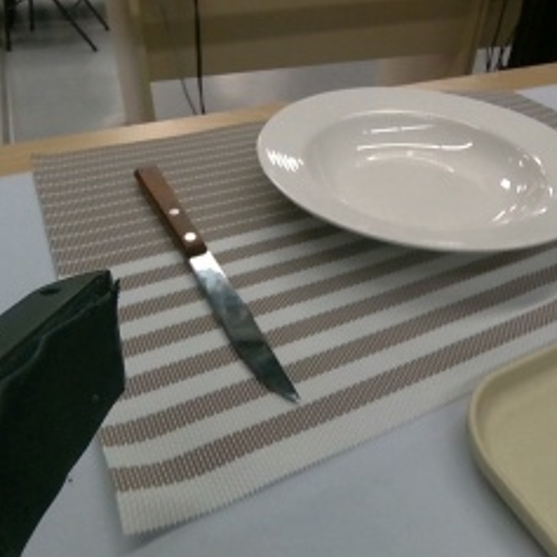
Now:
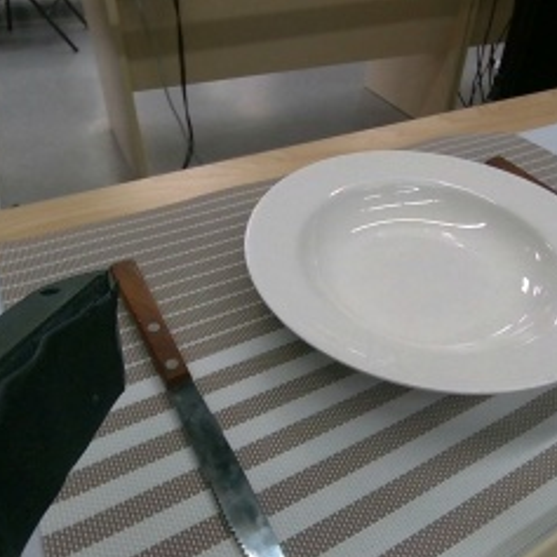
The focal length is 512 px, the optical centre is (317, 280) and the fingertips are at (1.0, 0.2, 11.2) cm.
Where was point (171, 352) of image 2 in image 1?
[190, 228]
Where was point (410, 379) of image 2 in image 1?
[402, 237]
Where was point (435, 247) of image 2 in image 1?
[428, 164]
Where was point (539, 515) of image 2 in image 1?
[515, 357]
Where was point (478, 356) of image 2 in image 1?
[463, 229]
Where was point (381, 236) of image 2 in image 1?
[380, 155]
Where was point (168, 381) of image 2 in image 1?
[186, 252]
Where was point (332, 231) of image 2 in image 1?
[335, 149]
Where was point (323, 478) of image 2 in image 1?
[322, 324]
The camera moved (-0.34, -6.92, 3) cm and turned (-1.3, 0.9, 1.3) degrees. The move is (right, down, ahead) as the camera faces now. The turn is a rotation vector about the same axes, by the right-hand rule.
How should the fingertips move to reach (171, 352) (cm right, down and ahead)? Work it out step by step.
Match in image 1: (190, 228)
Lens distortion: small
Corrected for the turn = (190, 228) rotated by (1.3, -0.9, -1.3) degrees = (180, 219)
Parallax in y = 219 − 352 = -133 px
Pixels from centre = 219 − 280 = -61 px
Depth = (focal length × move down − pixels from centre × move ahead) / parallax = (512 × (-6.92) − (-61) × 3) / (-133) = (-3543.04 − (-183)) / (-133) = -3360.04 / (-133) = 25.3 cm
Right of the camera = (x − centre x) × depth / focal length = (171 − 317) × 25.3 / 512 = -7.2 cm
Down from the camera = (y − centre y) × depth / focal length = (352 − 280) × 25.3 / 512 = 3.6 cm
Offset = (right, down, depth) − fingertips = (-7.2, 3.6, 25.3) − (1.0, 0.2, 11.2) = (-8.2, 3.4, 14.1) cm
Between the fingers? no
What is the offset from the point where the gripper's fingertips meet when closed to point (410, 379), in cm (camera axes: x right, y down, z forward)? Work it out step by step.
Match in image 1: (402, 237)
Lens distortion: small
Corrected for the turn = (402, 237) rotated by (1.3, -0.9, -1.3) degrees = (393, 224)
Parallax in y = 224 − 379 = -155 px
Pixels from centre = 224 − 280 = -56 px
Depth = (focal length × move down − pixels from centre × move ahead) / parallax = (512 × (-6.92) − (-56) × 3) / (-155) = (-3543.04 − (-168)) / (-155) = -3375.04 / (-155) = 21.8 cm
Right of the camera = (x − centre x) × depth / focal length = (410 − 317) × 21.8 / 512 = 4.0 cm
Down from the camera = (y − centre y) × depth / focal length = (379 − 280) × 21.8 / 512 = 4.2 cm
Offset = (right, down, depth) − fingertips = (4.0, 4.2, 21.8) − (1.0, 0.2, 11.2) = (3.0, 4.0, 10.6) cm
Between the fingers? no
